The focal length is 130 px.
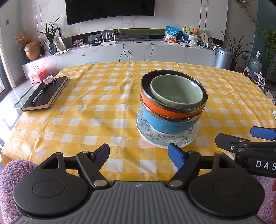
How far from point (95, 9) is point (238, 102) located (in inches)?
73.95

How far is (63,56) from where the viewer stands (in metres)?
1.50

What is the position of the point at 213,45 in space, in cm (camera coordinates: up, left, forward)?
(108.1, -116.9, 154.6)

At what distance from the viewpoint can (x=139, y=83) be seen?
1.532 ft

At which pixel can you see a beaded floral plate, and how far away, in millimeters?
(186, 139), 261 millimeters

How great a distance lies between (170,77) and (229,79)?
1.686ft

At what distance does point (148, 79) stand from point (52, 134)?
0.28 m

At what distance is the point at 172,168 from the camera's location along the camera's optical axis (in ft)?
0.75

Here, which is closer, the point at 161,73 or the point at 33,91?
the point at 161,73

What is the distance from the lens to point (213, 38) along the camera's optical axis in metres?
1.54

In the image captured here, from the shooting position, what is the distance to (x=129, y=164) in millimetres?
237

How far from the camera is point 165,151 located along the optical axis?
25.7cm

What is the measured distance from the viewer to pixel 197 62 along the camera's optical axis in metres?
1.61

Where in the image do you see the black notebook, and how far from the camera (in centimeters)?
[46, 93], 39.6 centimeters

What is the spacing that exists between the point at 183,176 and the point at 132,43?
1702mm

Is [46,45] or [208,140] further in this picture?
[46,45]

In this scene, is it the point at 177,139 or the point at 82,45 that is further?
the point at 82,45

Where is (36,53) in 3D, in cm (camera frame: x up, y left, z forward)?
(105.1, 173.0, 148.5)

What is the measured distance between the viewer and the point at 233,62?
1520mm
